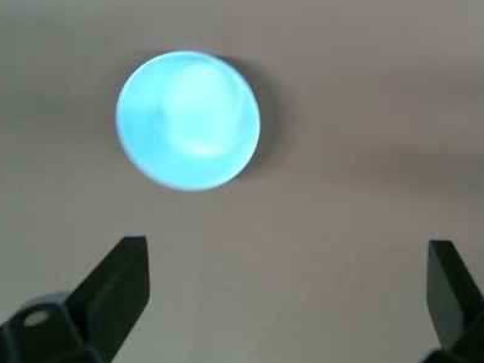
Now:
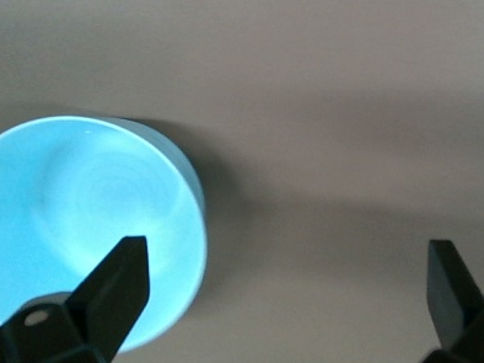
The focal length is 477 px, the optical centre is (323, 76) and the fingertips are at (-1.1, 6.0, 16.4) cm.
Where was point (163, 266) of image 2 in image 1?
[229, 145]
